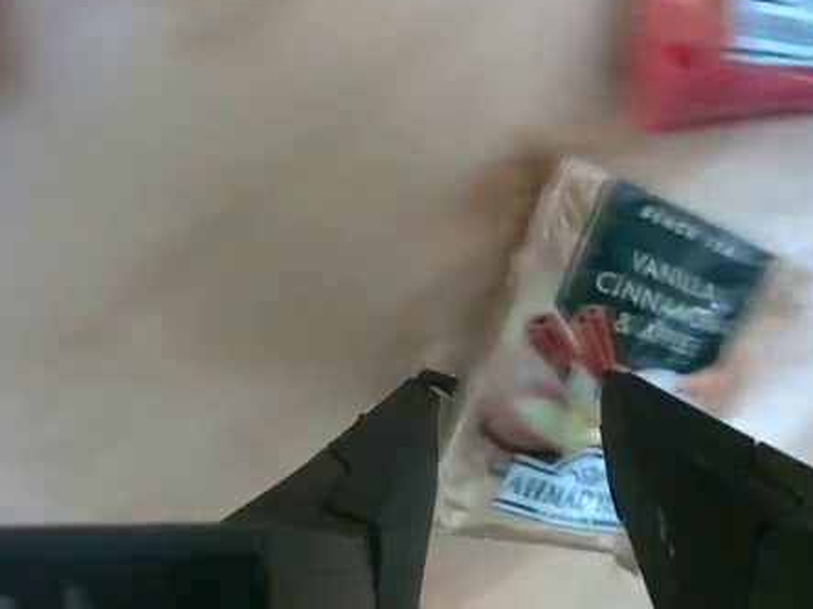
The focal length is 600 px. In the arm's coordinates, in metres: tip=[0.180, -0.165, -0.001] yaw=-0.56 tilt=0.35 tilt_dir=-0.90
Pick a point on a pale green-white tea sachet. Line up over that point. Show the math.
Pale green-white tea sachet: at (639, 353)
Where the gripper would land: (512, 385)
Offset right in the picture ≈ 0.026 m
Offset up in the picture ≈ 0.001 m
Picture right, in the arm's axes = (cos(yaw), sin(yaw)) = (cos(-0.56), sin(-0.56)) = (0.847, -0.531)
Picture up, in the arm's axes = (-sin(yaw), cos(yaw)) = (0.531, 0.847)
Move = offset right * picture right + offset up * picture up = 0.026 * (0.847, -0.531) + 0.001 * (0.531, 0.847) = (0.023, -0.013) m
Goal = tip + move = (0.180, -0.165) + (0.023, -0.013) = (0.203, -0.178) m
Distance to move = sqrt(0.023^2 + (-0.013)^2) = 0.026 m
Lined up to begin with (within 0.02 m)? 0.026 >= 0.02, so no
